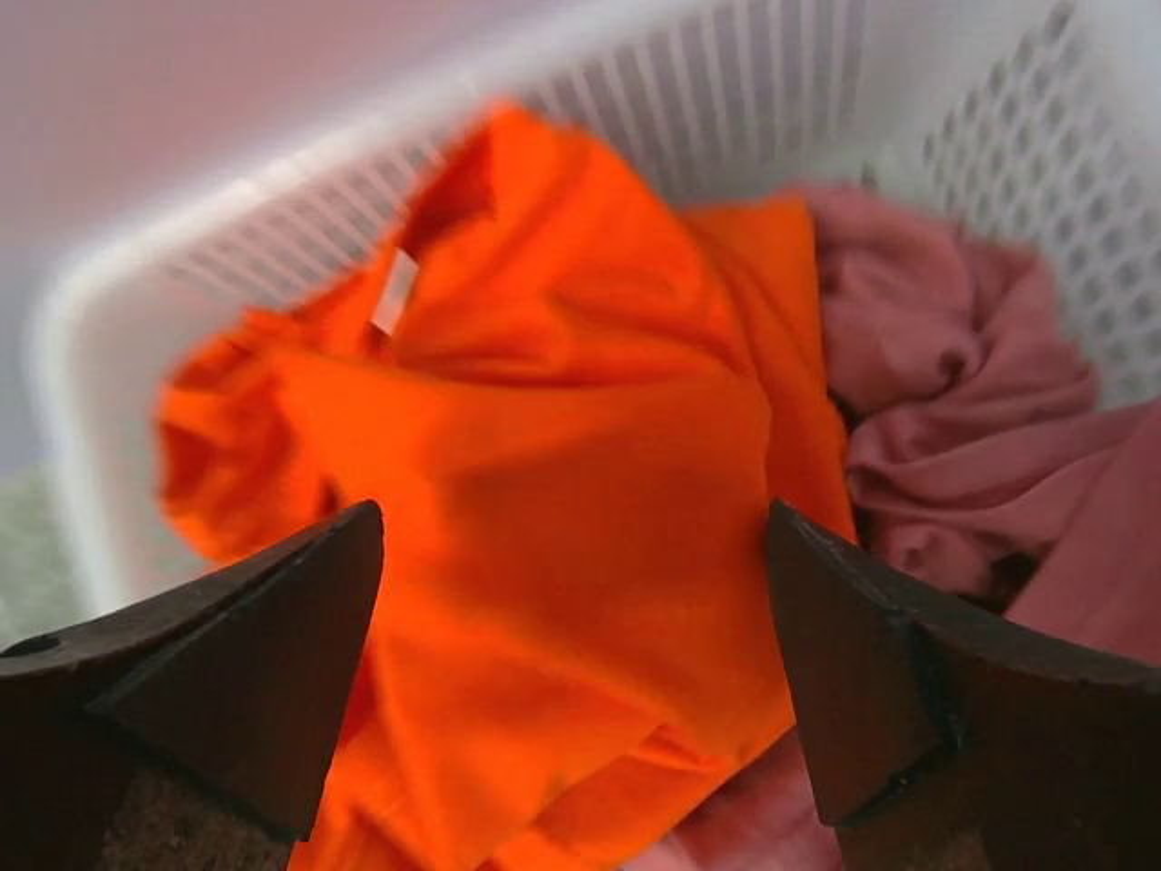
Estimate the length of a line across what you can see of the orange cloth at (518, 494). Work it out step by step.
True size ≈ 20.6 cm
Endpoints: (194, 544), (841, 445)
Size in the image = √((841 − 194)² + (544 − 445)²) = 655 px
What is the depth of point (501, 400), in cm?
16.0
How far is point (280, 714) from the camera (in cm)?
10.1
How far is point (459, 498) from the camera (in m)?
0.158
